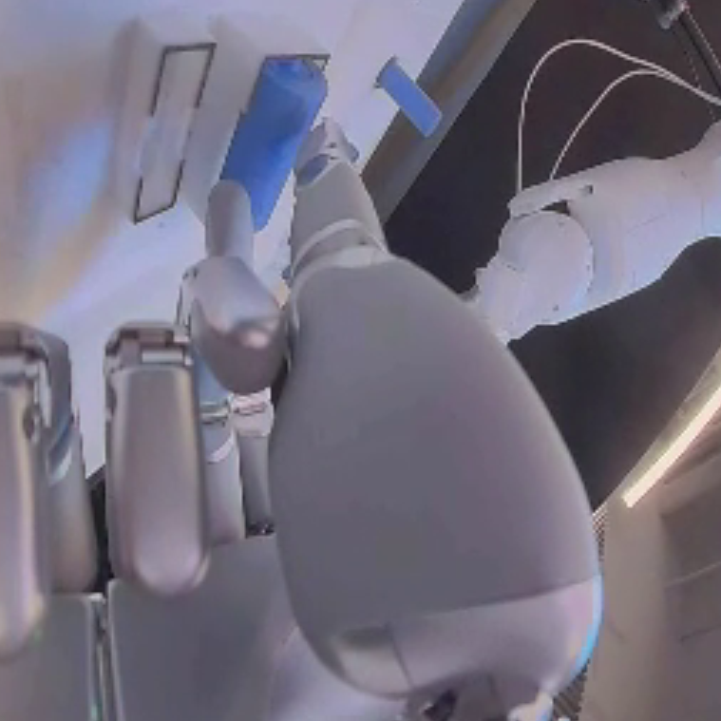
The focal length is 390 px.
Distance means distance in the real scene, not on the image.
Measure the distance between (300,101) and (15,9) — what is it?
0.085 m

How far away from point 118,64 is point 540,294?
13.33 inches

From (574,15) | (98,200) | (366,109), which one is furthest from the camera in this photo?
(574,15)

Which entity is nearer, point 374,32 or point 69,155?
point 69,155

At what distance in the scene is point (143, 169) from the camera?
10.0 cm

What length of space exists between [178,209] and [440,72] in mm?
318

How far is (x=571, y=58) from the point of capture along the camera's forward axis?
0.534 metres

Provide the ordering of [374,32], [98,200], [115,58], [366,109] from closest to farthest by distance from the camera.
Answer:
[115,58] < [98,200] < [374,32] < [366,109]

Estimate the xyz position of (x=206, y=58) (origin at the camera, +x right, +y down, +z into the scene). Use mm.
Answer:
(-42, -68, 89)

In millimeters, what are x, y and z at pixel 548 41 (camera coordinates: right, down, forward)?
(343, -425, 538)

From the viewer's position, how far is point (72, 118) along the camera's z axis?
0.076 m

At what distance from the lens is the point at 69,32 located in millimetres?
59

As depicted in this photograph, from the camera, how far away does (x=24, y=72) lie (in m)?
0.055

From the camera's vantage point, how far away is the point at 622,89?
1.696 feet

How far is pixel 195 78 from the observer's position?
0.298 ft

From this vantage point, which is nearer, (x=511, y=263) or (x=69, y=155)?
(x=69, y=155)

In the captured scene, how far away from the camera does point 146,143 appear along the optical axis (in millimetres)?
94

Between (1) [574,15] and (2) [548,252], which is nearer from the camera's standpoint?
(2) [548,252]

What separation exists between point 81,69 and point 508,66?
0.709m

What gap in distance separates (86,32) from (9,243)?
0.057 m

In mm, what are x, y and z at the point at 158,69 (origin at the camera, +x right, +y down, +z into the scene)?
(-51, -59, 78)

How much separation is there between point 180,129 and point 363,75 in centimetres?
14.2

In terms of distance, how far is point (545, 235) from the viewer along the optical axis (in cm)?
32.1
